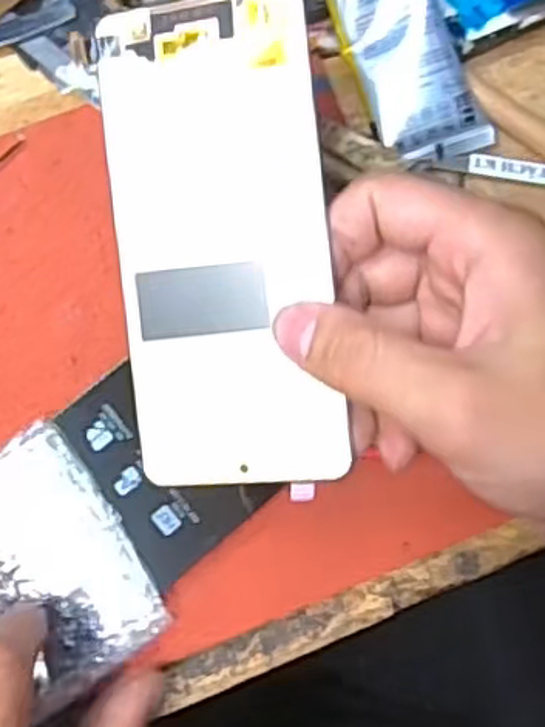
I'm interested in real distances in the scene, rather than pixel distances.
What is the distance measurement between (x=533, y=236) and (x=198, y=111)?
10.9 centimetres

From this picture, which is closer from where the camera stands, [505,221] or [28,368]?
[505,221]

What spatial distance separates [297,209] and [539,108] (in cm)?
13.6

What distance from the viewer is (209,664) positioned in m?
0.32

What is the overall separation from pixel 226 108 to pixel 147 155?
0.098 ft

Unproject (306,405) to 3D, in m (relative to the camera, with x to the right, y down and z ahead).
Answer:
(0.010, 0.013, 0.282)

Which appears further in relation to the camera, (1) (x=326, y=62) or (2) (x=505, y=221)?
(1) (x=326, y=62)

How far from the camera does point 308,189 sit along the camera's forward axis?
27.0cm

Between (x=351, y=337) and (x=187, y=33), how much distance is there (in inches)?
4.33

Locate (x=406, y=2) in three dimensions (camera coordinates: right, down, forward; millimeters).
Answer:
(50, -134, 324)

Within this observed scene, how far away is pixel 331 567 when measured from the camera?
32.4 cm

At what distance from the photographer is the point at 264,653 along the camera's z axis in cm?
32.1

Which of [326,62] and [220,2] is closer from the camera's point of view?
[220,2]

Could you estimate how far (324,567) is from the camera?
324 millimetres

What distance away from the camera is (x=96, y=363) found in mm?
327

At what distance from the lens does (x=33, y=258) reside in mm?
330

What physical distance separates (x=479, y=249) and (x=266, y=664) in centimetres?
16.5

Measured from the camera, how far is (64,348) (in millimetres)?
327

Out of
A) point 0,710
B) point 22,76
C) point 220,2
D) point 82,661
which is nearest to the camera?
point 0,710

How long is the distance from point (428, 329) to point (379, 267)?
1.02 inches

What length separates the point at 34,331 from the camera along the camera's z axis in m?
0.33

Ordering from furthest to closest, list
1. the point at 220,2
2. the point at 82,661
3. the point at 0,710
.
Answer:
the point at 82,661
the point at 220,2
the point at 0,710

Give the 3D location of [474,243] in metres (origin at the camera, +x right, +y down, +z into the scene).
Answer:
(0.057, -0.034, 0.253)
